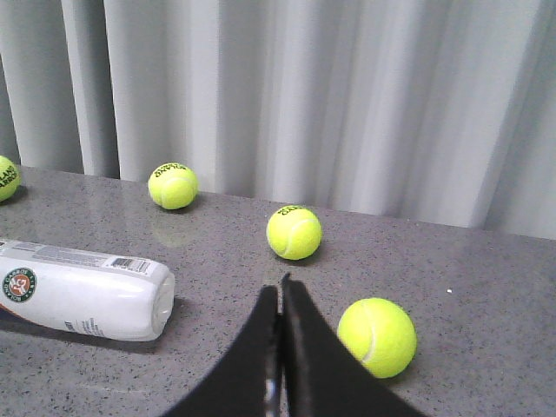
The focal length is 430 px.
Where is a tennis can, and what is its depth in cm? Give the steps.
Pixel: (82, 296)
Edges: (78, 333), (89, 251)
Span in the image = sqrt((89 - 78)^2 + (333 - 251)^2) = 83 px
Physical span: about 7.1 cm
Distance from the camera = focal length * physical span / span in the image = 430 * 7.1 / 83 = 36.8 cm
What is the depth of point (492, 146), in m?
0.591
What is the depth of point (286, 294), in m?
0.106
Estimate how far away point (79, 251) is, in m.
0.397
